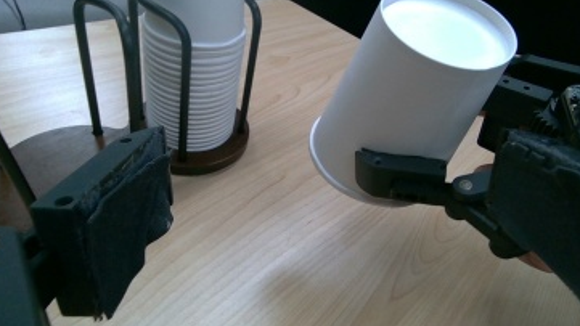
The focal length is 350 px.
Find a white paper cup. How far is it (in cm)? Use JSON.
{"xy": [437, 48], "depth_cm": 12.9}
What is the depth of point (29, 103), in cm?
31.3
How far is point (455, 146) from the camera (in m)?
0.16
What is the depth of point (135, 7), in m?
0.24
